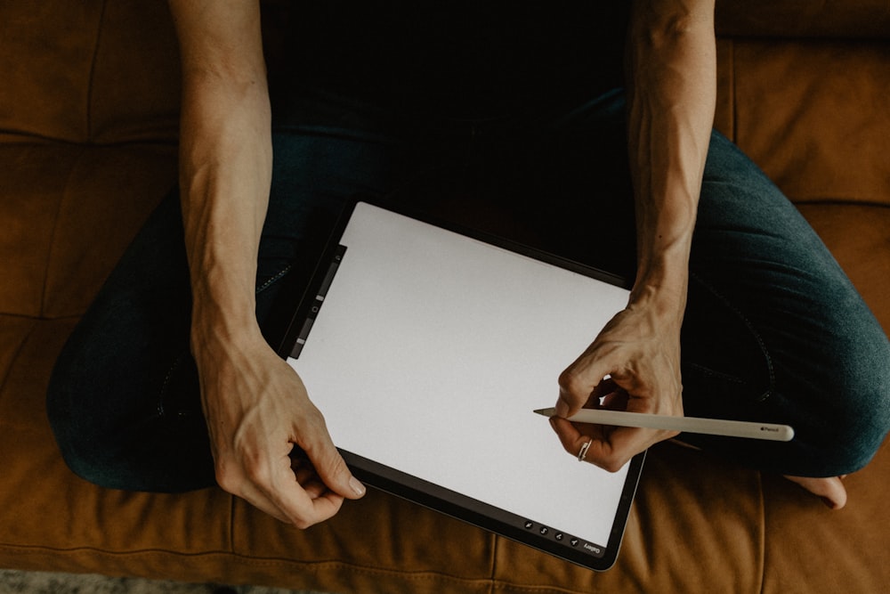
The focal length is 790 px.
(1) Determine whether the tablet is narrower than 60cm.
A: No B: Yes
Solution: B
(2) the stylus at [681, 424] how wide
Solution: 0.8cm
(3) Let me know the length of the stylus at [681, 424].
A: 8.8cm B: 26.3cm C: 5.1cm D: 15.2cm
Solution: D
